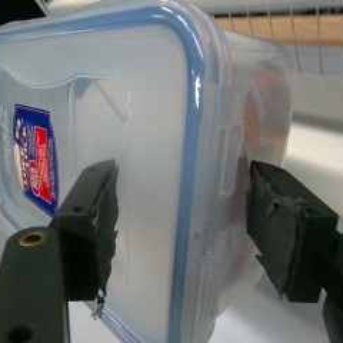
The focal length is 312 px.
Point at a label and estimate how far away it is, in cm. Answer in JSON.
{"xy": [36, 157], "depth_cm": 17.9}
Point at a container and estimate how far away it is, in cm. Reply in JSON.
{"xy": [135, 165], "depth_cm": 9.5}
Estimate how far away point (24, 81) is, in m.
0.171
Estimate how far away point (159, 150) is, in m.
0.086
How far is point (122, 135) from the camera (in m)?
0.097
